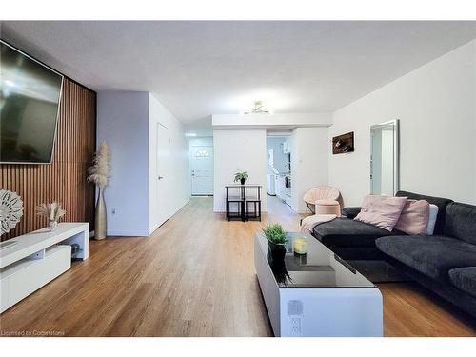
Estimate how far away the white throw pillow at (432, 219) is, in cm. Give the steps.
Edges: (434, 204), (430, 235)
Real size ≈ 33.8 cm
Size in the image = sqrt((434 - 430)^2 + (235 - 204)^2) = 31 px
Focal length ≈ 240 px
Distance from the camera = focal length * real size / size in the image = 240 * 33.8 / 31 = 261.7 cm
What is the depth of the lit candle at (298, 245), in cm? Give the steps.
Edges: (299, 237), (299, 254)
Real size ≈ 14.3 cm
Size in the image = 254 - 237 = 17 px
Distance from the camera = focal length * real size / size in the image = 240 * 14.3 / 17 = 201.9 cm
